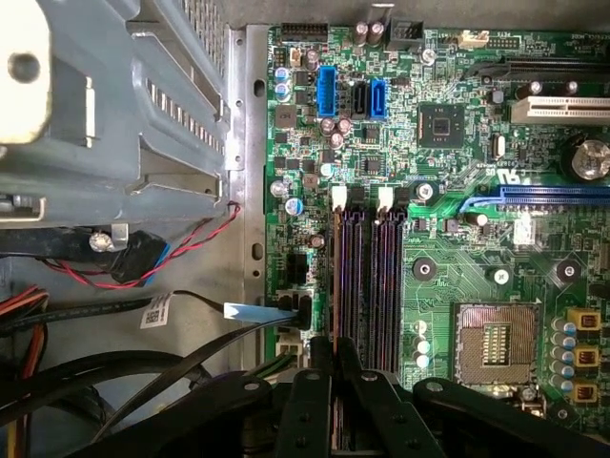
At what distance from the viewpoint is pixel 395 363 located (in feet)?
0.611

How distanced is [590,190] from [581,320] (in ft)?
0.212

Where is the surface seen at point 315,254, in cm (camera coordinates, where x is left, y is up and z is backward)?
(-0.5, -1.0, -18.7)

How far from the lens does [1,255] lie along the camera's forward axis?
0.108 m

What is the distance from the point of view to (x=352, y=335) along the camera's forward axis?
0.610ft

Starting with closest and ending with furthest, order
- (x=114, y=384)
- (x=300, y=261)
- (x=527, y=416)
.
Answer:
(x=527, y=416), (x=300, y=261), (x=114, y=384)

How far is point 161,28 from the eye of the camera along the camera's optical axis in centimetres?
10.2

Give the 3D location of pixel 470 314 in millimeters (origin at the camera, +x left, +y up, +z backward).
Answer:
(-83, -41, -190)

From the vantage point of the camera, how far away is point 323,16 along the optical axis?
0.178 meters

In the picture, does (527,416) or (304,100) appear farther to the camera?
(304,100)

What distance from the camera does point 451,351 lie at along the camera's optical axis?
19.3 centimetres

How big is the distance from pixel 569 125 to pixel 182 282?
0.214m

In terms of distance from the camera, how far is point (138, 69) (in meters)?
0.084

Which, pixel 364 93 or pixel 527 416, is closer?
pixel 527 416

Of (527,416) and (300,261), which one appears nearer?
(527,416)

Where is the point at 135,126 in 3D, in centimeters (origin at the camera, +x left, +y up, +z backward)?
(3.7, 2.3, -8.2)

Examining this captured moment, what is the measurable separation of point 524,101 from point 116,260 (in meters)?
0.191

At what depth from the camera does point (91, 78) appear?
63mm

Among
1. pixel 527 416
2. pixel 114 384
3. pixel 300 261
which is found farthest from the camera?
pixel 114 384

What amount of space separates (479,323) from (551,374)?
0.048 meters

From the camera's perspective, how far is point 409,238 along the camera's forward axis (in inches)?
7.44

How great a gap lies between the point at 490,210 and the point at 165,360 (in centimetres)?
17.3

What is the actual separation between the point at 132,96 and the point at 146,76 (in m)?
0.011
